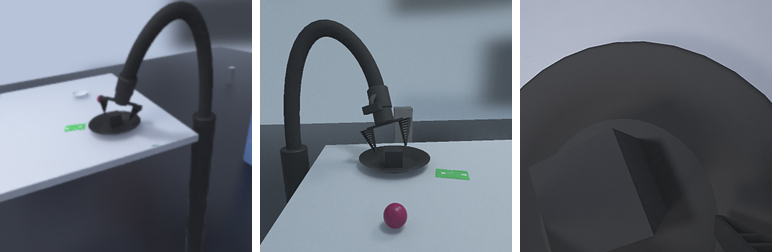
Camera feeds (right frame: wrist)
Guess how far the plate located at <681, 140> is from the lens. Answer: Roughly 15.2 cm.
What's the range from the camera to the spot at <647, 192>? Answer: Roughly 12.2 cm.
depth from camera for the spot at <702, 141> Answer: Roughly 14.6 cm.
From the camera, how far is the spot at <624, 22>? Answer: Roughly 17.7 cm.
